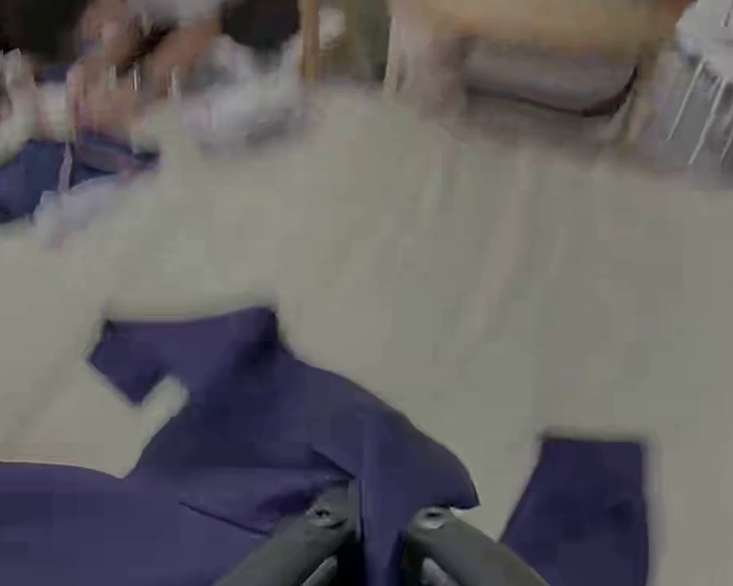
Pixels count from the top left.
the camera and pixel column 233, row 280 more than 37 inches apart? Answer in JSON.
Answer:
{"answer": false}
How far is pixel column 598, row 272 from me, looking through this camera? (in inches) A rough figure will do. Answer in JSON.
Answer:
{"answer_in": 19}
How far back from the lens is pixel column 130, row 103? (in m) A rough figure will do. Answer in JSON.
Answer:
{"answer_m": 0.78}
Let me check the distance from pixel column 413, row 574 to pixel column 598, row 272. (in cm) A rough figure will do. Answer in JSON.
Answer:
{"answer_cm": 48}
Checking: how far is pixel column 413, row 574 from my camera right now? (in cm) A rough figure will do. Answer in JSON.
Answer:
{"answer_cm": 8}
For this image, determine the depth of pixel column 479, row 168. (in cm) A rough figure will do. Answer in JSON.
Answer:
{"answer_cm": 62}
